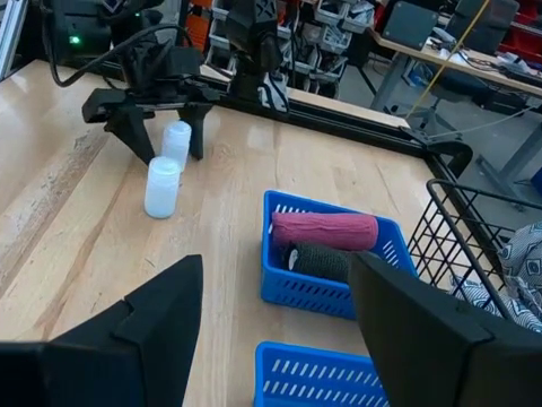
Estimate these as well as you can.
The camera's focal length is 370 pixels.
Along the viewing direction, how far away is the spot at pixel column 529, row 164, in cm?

305.9 cm

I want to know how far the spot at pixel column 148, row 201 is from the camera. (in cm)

38.5 cm

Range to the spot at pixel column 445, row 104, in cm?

341.5 cm

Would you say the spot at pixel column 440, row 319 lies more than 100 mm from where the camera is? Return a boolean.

False

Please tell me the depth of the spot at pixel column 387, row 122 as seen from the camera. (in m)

0.797 m

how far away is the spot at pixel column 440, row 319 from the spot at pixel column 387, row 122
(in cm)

78.5 cm

